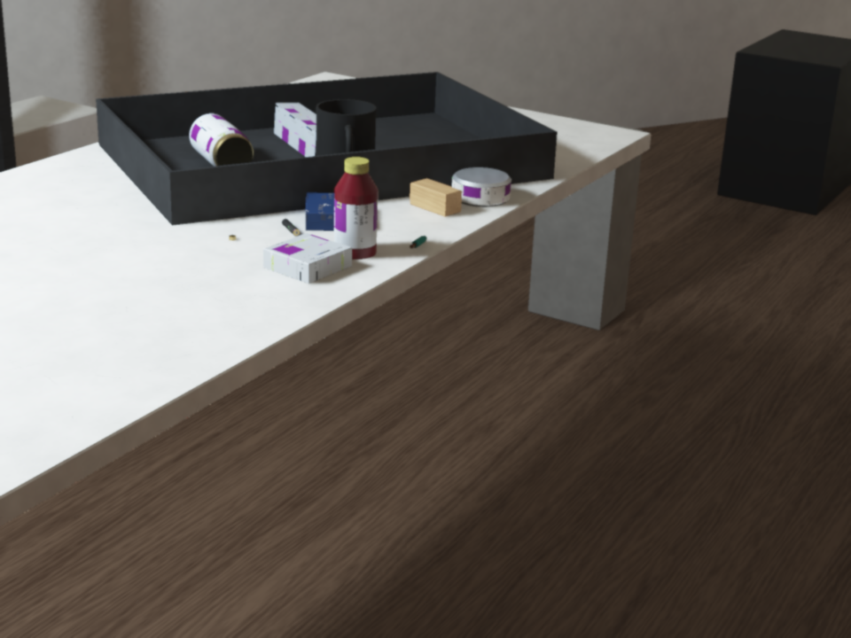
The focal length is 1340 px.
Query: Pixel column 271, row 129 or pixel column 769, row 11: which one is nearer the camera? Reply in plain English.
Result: Going with pixel column 271, row 129.
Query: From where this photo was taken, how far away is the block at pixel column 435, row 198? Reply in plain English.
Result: That's 1.87m.
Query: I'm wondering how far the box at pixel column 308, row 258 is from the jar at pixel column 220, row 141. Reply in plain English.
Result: Looks like 0.41m.
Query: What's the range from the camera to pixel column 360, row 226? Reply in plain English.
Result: The depth is 1.69m.
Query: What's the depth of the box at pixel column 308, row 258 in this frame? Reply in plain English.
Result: Looks like 1.63m.
